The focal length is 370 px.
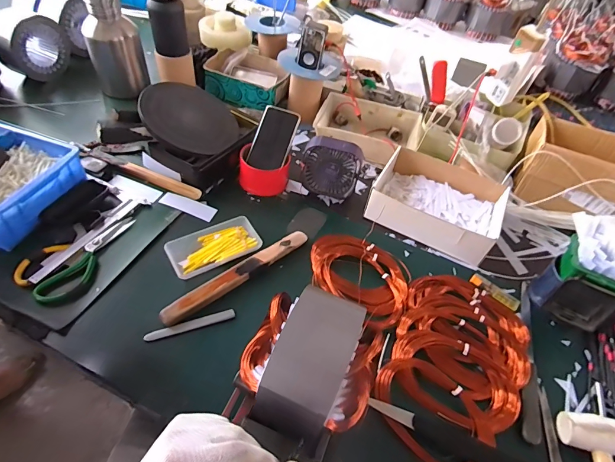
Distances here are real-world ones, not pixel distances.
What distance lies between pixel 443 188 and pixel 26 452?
138.2 cm

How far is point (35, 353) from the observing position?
1191 millimetres

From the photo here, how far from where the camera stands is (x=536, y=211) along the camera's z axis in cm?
77.2

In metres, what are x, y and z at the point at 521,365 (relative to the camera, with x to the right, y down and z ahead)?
(0.320, 0.201, 0.546)

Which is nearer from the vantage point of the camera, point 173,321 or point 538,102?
point 173,321

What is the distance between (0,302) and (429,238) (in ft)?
2.345

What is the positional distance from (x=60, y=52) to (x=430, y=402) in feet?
3.834

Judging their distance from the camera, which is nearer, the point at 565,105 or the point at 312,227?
the point at 312,227

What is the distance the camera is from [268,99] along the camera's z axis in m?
0.932

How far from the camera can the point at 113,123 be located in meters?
0.660

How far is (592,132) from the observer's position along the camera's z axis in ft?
2.662

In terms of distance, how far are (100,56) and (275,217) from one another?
1.955 ft

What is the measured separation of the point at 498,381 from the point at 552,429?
90 mm

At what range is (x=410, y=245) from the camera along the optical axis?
0.712 meters

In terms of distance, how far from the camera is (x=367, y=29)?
1.407 m

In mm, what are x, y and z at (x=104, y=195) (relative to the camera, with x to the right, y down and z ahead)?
(-381, -67, 687)

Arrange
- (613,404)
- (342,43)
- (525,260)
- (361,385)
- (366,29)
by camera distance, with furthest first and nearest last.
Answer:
1. (366,29)
2. (342,43)
3. (525,260)
4. (613,404)
5. (361,385)

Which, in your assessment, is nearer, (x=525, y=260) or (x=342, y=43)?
(x=525, y=260)

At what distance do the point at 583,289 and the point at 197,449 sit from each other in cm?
62.8

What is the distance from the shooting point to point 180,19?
2.608ft

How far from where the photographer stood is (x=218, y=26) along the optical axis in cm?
104.2

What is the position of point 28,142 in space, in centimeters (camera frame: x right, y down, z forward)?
(-51.2, -16.2, 67.1)

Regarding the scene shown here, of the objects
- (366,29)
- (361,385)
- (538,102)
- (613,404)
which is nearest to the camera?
(361,385)
